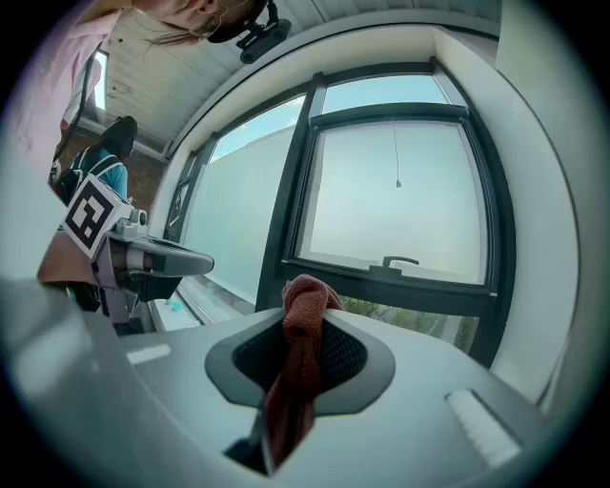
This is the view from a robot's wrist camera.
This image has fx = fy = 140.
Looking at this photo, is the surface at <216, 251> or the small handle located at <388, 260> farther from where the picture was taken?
The surface at <216, 251> lies farther out.

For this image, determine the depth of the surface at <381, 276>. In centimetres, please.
It's roughly 44.8 centimetres from the lens.

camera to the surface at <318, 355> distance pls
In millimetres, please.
I'd estimate 79 millimetres.

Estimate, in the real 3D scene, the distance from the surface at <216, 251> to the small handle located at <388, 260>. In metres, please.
I get 1.212 metres.

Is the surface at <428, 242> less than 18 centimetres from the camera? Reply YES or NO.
NO.

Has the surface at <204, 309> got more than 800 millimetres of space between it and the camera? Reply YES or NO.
YES.

